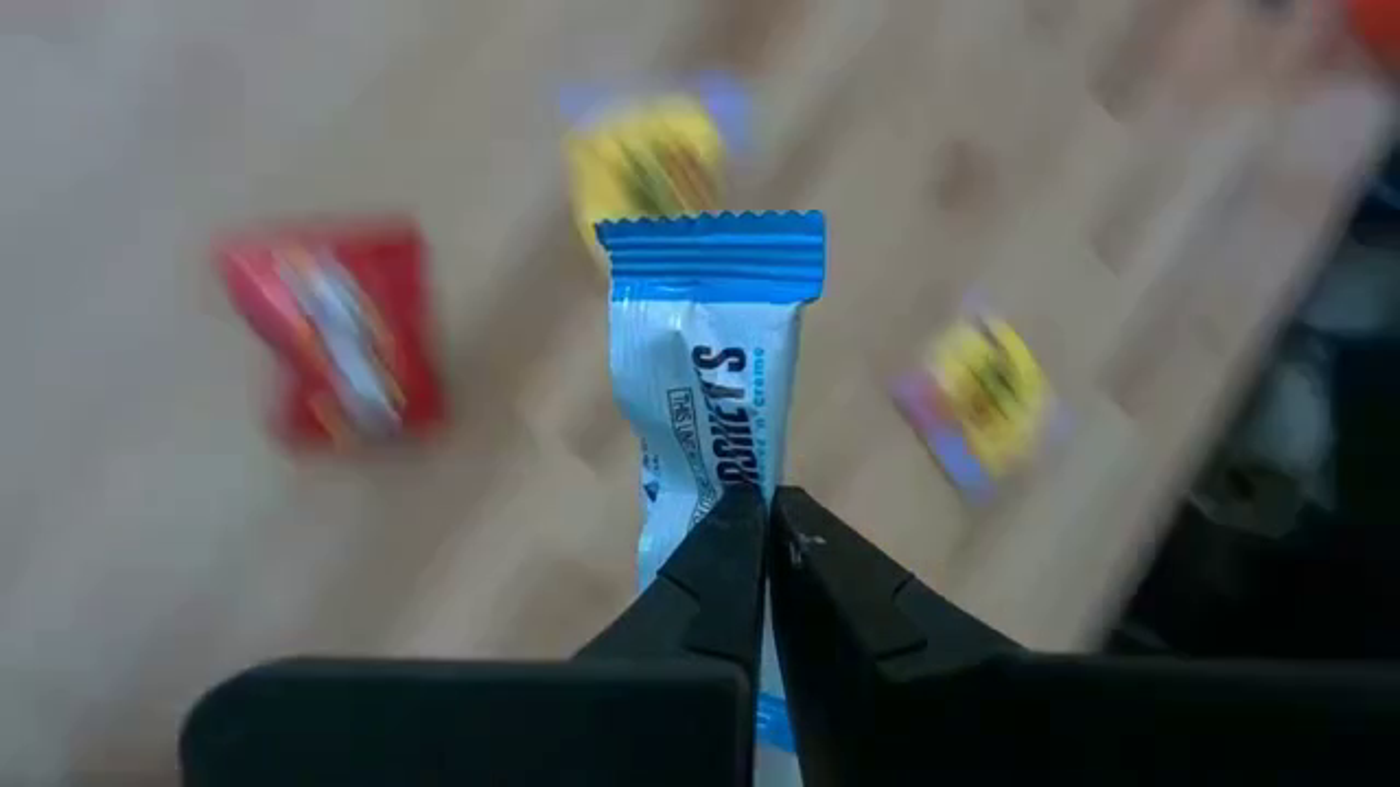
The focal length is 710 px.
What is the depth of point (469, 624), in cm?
29.7
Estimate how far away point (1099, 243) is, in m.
0.400
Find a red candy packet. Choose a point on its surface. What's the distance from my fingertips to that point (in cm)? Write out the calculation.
Where the fingertips would meet: pixel (770, 523), depth ~ 11.0 cm
Red candy packet: pixel (322, 276), depth ~ 25.6 cm
Forward = object depth - fingertip depth = 25.6 - 11.0 = 14.6 cm
Right of the fingertips ~ -14.9 cm
Down from the fingertips ~ -6.4 cm
Distance = sqrt(forward**2 + right**2 + down**2) = sqrt(14.6**2 + (-14.9)**2 + (-6.4)**2) = 21.8 cm
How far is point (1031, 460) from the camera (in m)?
0.396
